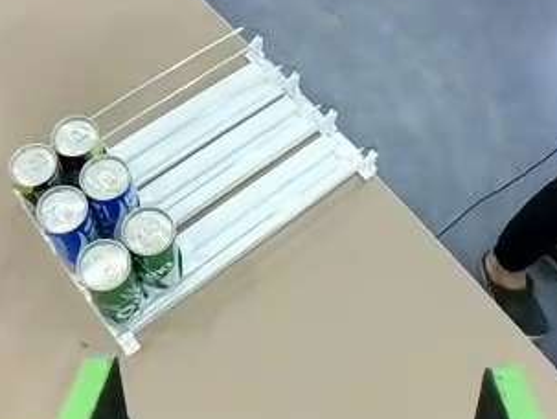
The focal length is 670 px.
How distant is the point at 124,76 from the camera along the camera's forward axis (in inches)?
34.23

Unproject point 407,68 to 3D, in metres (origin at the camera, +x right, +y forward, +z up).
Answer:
(0.405, 2.027, 0.441)

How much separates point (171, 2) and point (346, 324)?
0.53m

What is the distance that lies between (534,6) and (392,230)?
177.6 cm

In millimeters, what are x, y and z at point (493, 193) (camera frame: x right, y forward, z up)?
(628, 1868, 43)

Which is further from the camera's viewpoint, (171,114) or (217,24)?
(217,24)

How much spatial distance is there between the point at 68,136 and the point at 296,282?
0.999 feet

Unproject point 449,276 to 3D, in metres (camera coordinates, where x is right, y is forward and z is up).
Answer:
(0.206, 0.781, -0.082)

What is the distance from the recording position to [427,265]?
2.574 feet

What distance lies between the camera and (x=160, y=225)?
24.89 inches

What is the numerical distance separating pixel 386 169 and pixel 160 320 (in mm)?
1244

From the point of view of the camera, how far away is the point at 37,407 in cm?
68.1

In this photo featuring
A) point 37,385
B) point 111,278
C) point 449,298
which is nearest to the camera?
point 111,278

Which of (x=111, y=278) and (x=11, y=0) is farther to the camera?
(x=11, y=0)

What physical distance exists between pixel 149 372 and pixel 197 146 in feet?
0.94

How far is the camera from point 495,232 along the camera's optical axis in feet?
5.93

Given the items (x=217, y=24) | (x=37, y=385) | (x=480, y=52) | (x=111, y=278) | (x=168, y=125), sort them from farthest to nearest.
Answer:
(x=480, y=52) > (x=217, y=24) > (x=168, y=125) > (x=37, y=385) > (x=111, y=278)

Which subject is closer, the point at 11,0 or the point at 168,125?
the point at 168,125

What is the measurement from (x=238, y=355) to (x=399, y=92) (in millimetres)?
1427

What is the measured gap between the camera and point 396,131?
1.93 m

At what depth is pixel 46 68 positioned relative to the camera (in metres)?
0.87

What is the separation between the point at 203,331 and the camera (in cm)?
73.2

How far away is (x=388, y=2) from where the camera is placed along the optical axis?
213.7 centimetres
